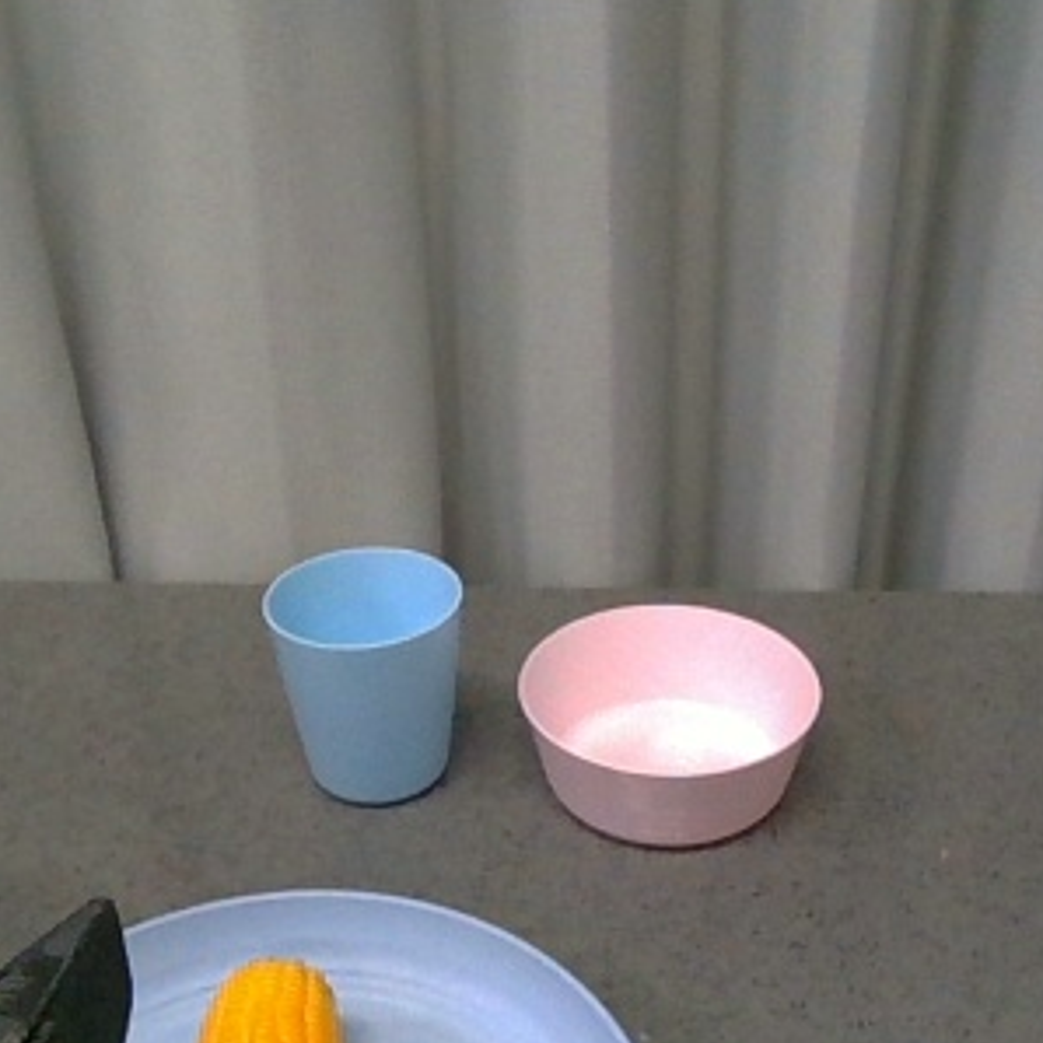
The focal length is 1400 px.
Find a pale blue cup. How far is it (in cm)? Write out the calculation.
Pixel: (341, 614)
Edge pixels: (362, 551), (362, 803)
Size in pixels = 803 - 551 = 252 px
True size ≈ 10.5 cm
Distance from the camera = focal length * true size / size in pixels = 1400 * 10.5 / 252 = 58.3 cm
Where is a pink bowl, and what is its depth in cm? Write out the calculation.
Pixel: (670, 712)
Edge pixels: (533, 726), (810, 726)
Size in pixels = 810 - 533 = 277 px
True size ≈ 11.3 cm
Distance from the camera = focal length * true size / size in pixels = 1400 * 11.3 / 277 = 57.1 cm
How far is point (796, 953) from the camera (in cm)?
48.8
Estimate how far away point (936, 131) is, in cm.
62.7
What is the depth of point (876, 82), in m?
0.59
